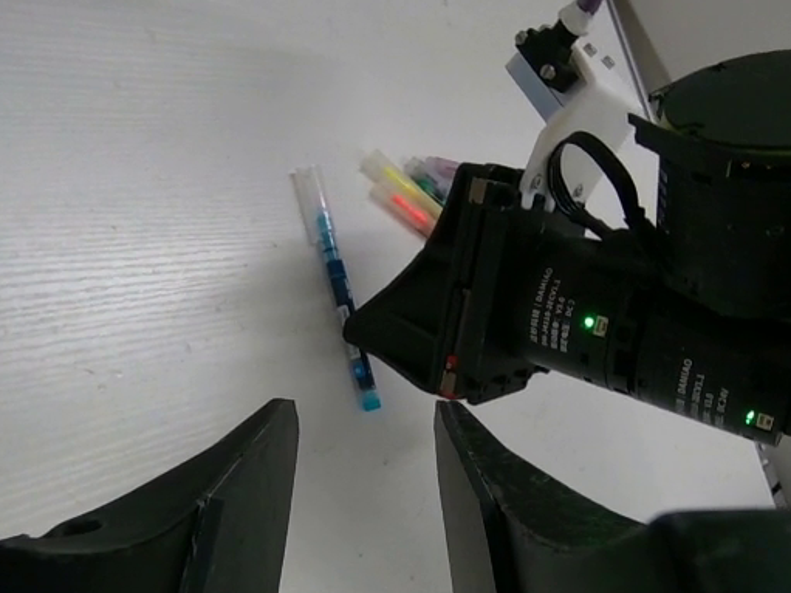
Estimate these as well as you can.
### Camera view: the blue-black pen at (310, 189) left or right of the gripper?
left

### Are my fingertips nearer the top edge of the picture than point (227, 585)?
yes

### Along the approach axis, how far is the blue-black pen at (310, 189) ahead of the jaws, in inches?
8.0 inches

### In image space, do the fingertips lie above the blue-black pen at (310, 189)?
no

